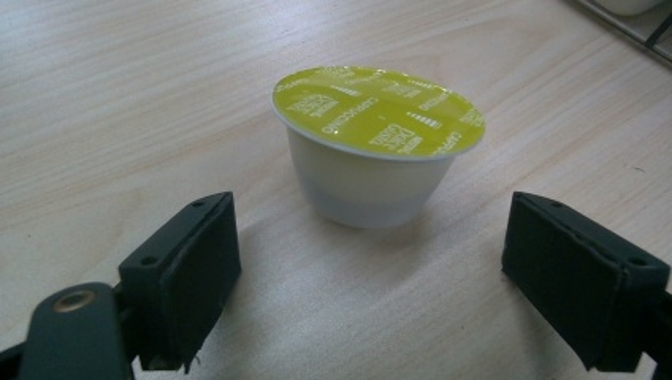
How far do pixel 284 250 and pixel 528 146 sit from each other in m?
0.094

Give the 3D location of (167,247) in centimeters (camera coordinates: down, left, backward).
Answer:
(1.1, 3.2, -6.6)

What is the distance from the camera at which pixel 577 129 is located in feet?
0.419

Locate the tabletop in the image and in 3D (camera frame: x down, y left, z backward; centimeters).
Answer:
(119, 95), at (-3.8, 8.7, -13.7)

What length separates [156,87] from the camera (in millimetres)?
139

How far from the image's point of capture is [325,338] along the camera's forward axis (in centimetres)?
9.4

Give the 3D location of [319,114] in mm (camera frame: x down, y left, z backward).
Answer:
(-18, 4, -80)

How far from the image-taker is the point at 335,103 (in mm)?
85

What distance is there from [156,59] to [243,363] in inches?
5.02

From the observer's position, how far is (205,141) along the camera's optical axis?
0.126 metres

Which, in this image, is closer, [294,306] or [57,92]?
[294,306]

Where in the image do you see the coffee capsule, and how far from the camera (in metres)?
[378,143], 0.075 metres

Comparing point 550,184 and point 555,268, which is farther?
point 550,184

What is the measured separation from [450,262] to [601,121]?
0.086 meters

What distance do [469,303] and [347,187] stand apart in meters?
0.050

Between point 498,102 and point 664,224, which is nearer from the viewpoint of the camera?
point 664,224

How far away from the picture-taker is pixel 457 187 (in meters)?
0.116

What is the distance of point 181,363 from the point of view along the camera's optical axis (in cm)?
6.5

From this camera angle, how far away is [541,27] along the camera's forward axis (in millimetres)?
155
